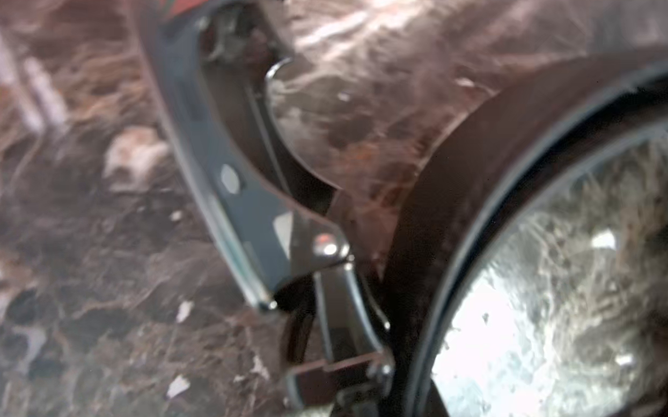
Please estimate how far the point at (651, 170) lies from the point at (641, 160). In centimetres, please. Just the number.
0.5

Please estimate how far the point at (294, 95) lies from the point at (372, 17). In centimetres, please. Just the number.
2.9

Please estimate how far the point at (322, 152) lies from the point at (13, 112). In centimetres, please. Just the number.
7.2

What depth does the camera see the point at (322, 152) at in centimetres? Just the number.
9.9

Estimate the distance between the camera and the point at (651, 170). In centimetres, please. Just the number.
10.0

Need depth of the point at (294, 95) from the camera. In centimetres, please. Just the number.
9.7

